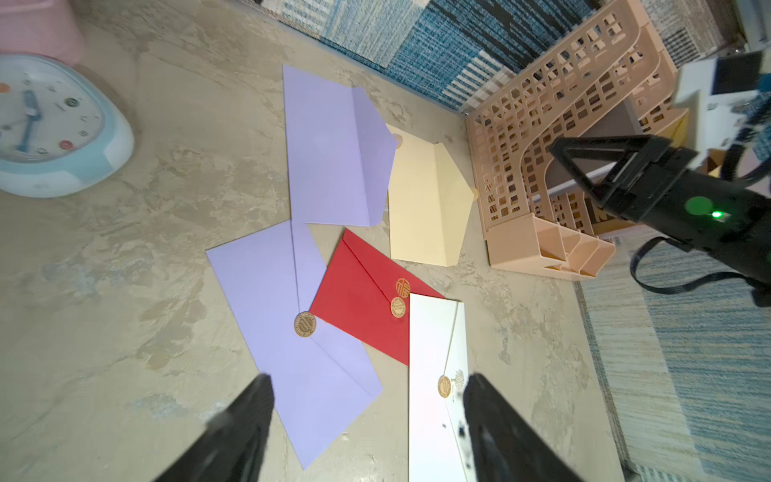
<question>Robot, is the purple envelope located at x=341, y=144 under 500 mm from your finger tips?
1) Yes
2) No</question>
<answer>1) Yes</answer>
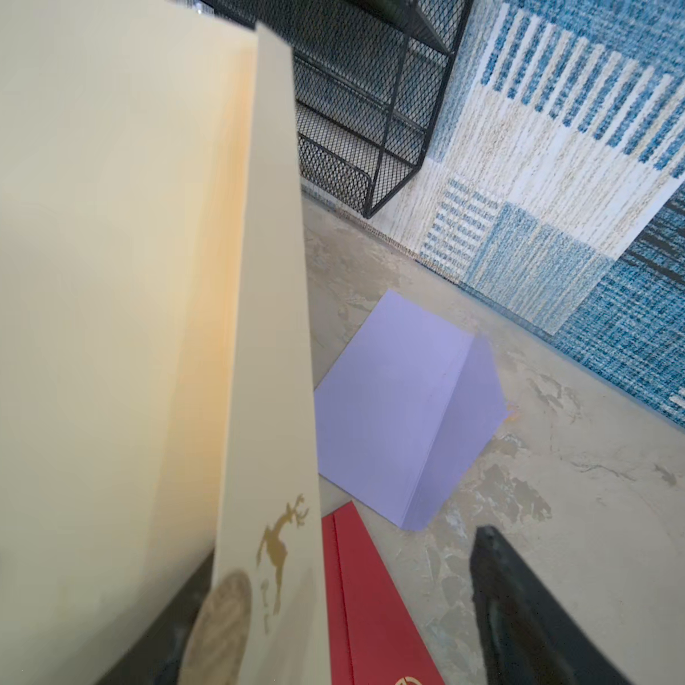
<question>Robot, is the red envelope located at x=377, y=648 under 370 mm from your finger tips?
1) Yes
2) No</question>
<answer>1) Yes</answer>
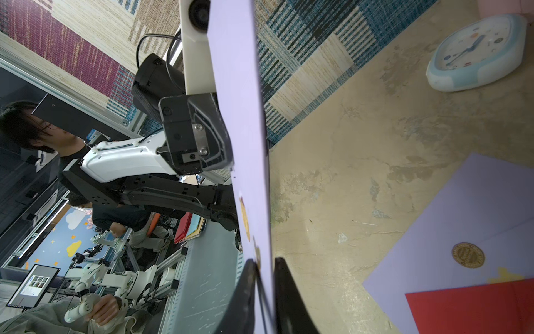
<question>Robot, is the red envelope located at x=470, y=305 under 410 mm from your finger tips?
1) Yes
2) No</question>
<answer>1) Yes</answer>
